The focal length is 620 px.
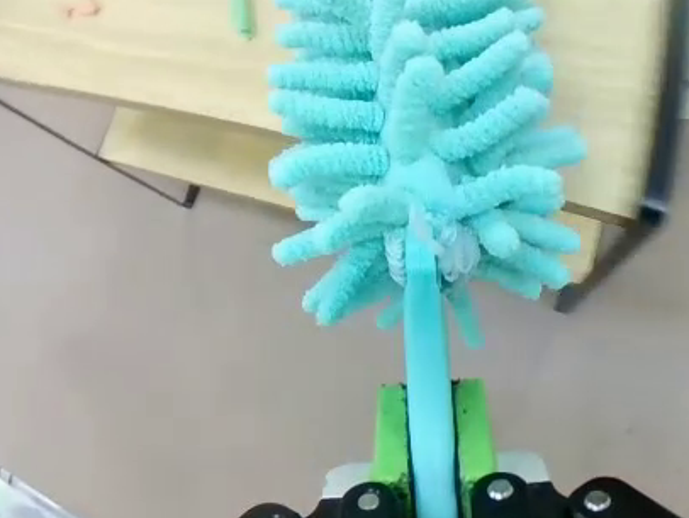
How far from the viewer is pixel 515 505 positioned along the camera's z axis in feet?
0.321

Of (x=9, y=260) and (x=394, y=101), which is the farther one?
(x=9, y=260)

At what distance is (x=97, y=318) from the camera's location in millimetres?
738

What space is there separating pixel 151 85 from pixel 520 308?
1.265 feet

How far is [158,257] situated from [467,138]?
631mm

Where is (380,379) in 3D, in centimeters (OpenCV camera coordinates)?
(3.4, 11.6, 58.8)

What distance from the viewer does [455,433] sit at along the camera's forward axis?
4.82 inches

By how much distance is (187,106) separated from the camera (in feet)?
0.922

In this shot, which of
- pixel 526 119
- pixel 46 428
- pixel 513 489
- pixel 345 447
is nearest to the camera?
pixel 513 489

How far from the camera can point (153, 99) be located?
0.290m

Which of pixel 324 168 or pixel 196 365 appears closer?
pixel 324 168

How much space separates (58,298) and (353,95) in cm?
73.9

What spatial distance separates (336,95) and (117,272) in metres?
0.651

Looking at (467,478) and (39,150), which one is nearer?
(467,478)

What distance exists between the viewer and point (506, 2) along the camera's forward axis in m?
0.141

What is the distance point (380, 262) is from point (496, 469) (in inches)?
2.34

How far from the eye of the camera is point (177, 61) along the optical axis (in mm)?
288

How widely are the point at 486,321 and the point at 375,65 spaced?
1.456ft

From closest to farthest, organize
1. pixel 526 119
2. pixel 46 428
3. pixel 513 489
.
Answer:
pixel 513 489 < pixel 526 119 < pixel 46 428

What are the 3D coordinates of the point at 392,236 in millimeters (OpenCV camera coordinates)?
(11, -5, 141)

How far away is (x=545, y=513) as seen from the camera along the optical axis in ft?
0.323

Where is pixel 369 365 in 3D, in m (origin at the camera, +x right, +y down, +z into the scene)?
(0.023, 0.104, 0.595)

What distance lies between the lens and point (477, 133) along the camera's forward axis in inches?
5.28
